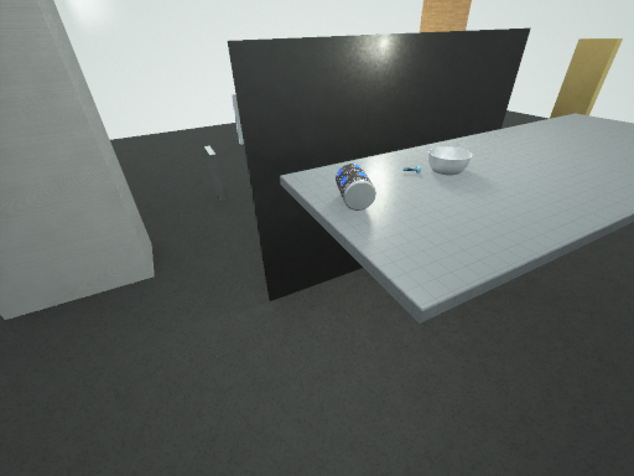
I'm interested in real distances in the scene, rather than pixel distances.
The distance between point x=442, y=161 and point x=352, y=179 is 0.31 m.
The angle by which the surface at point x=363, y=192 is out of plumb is 0°.
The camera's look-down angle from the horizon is 34°.
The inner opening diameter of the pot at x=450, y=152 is 0.11 m.
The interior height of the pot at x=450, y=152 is 0.05 m.
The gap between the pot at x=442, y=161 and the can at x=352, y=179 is 0.22 m.
